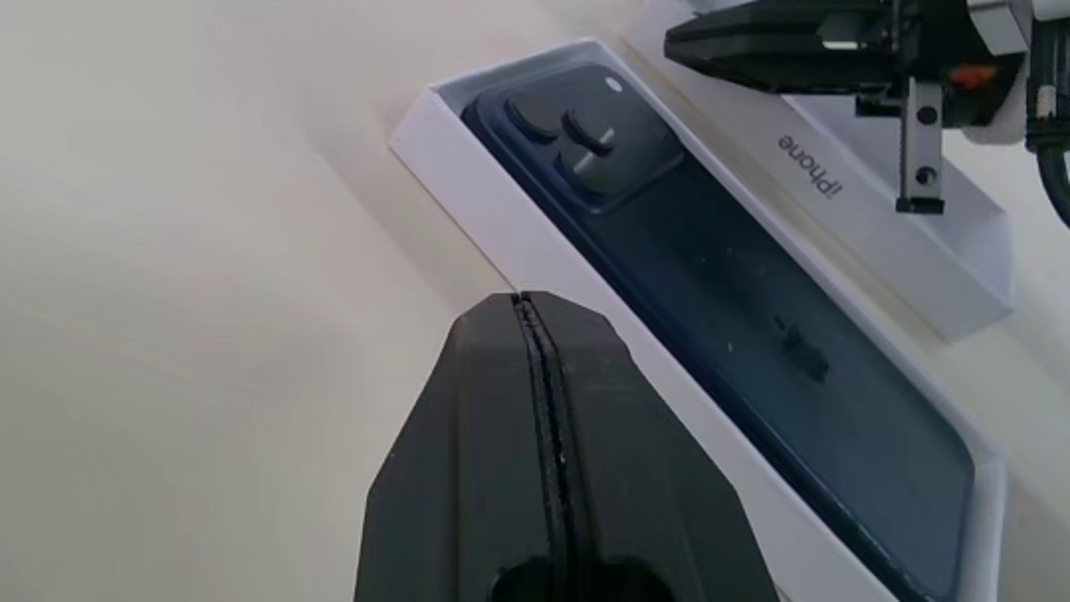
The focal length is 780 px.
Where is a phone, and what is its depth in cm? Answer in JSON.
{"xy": [801, 381], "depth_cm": 19.2}
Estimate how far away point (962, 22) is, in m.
0.232
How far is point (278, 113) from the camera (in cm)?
19.6
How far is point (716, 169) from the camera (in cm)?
23.2
